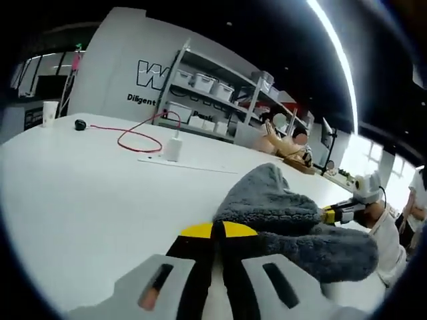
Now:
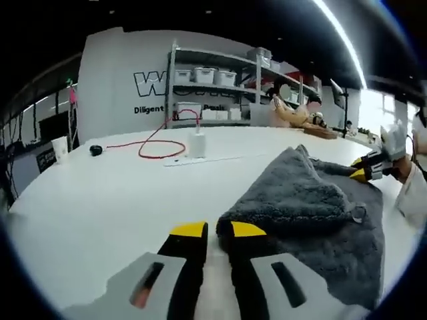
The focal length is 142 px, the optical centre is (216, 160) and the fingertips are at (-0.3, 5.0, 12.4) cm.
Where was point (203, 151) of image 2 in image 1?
[177, 155]
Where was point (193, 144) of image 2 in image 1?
[170, 146]
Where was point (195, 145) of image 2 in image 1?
[171, 148]
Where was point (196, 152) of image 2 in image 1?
[170, 154]
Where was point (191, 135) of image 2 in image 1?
[170, 137]
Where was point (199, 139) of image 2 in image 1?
[176, 143]
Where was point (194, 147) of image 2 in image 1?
[170, 149]
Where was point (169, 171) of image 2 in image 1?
[142, 165]
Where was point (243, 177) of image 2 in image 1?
[211, 189]
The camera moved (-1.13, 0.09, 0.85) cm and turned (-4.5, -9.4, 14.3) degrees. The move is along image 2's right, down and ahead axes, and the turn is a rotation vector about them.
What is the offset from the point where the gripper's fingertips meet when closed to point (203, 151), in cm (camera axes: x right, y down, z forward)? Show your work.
Same point in image 1: (177, 155)
Lens distortion: small
Corrected for the turn = (177, 155) rotated by (4.5, 9.4, -14.3) degrees = (199, 151)
Parallax in x = 199 − 203 = -4 px, too small to triangulate
Depth ≈ 34.2 cm
Right of the camera ≈ -3.3 cm
Down from the camera ≈ -2.2 cm
From the fingertips = (right, down, depth) − fingertips = (-3.3, -2.2, 34.2) − (-0.3, 5.0, 12.4) = (-3.0, -7.2, 21.8) cm
Between the fingers? no
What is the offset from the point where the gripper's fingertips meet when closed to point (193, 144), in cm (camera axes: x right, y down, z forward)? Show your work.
Same point in image 1: (170, 146)
Lens distortion: small
Corrected for the turn = (170, 146) rotated by (4.5, 9.4, -14.3) degrees = (191, 144)
Parallax in x = 191 − 193 = -2 px, too small to triangulate
Depth ≈ 33.6 cm
Right of the camera = (x − centre x) × depth / focal length = (193 − 216) × 33.6 / 142 = -5.4 cm
Down from the camera = (y − centre y) × depth / focal length = (144 − 160) × 33.6 / 142 = -3.8 cm
From the fingertips = (right, down, depth) − fingertips = (-5.4, -3.8, 33.6) − (-0.3, 5.0, 12.4) = (-5.1, -8.8, 21.2) cm
Between the fingers? no
